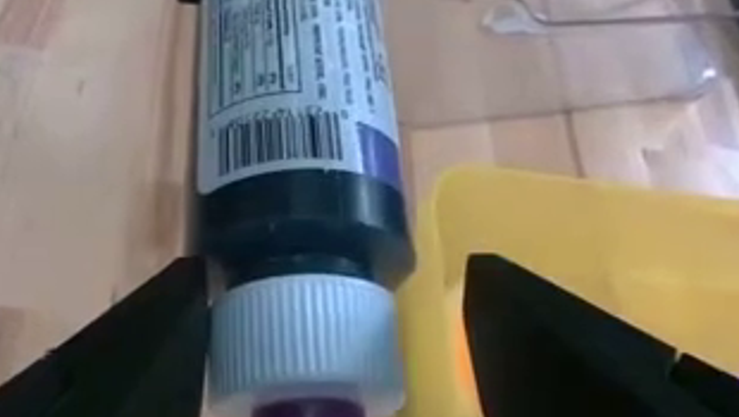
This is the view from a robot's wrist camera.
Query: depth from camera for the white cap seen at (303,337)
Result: 9.5 cm
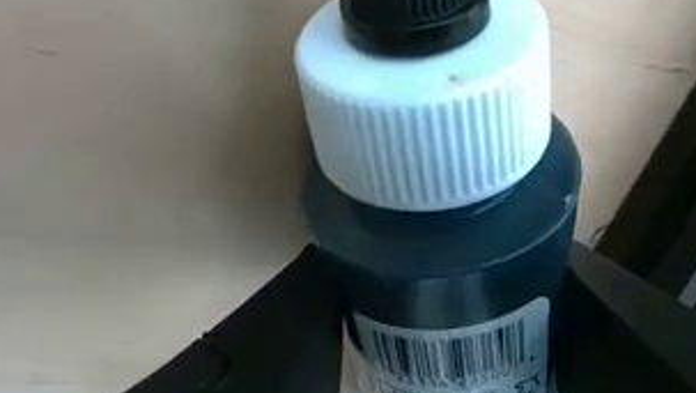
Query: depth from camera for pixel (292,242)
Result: 11.5 cm
